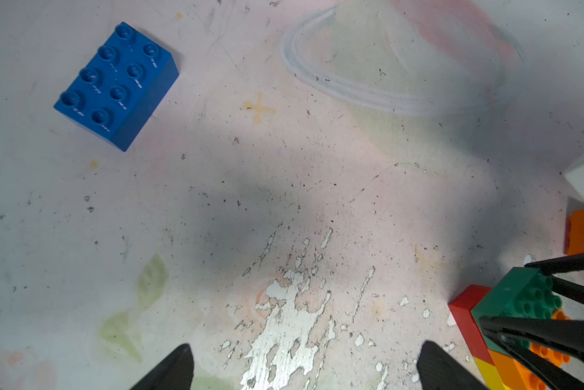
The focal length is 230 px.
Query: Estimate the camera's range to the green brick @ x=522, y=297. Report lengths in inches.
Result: It's 6.7 inches away.
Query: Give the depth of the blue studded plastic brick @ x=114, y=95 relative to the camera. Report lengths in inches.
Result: The depth is 5.4 inches.
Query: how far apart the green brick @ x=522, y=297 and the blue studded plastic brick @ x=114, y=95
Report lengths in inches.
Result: Looks like 11.8 inches.
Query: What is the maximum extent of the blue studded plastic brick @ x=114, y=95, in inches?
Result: It's about 2.4 inches long.
